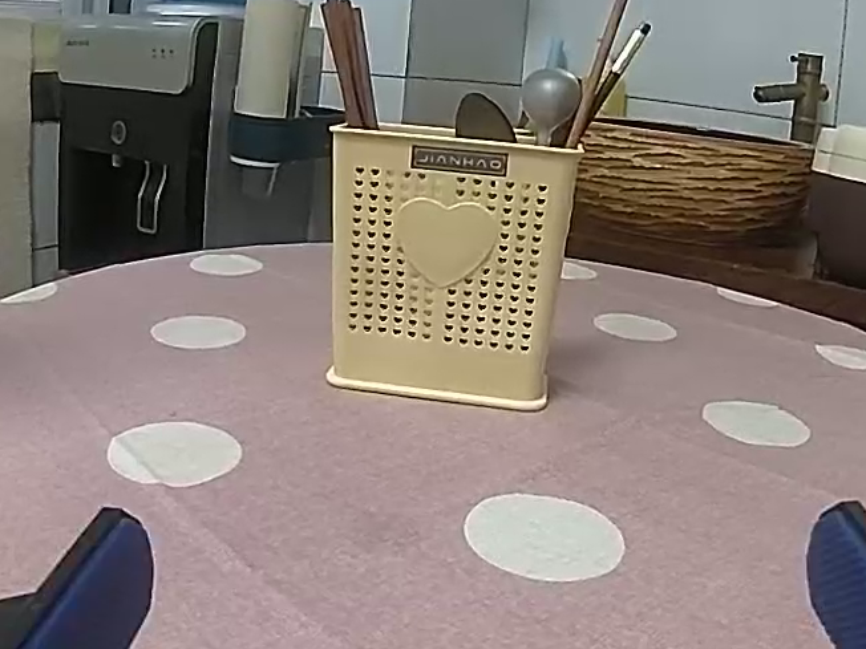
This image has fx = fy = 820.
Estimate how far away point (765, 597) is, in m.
0.304
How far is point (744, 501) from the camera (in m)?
0.388
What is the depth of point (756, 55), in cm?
133.8
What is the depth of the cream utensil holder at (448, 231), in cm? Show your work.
Real size ≈ 13.2 cm
Opposite edges: (334, 250), (559, 279)
Size in pixels = √((559 - 334)² + (279 - 250)²) = 227 px
Depth = focal length · real size / size in pixels = 820 · 13.2 / 227 = 47.7 cm
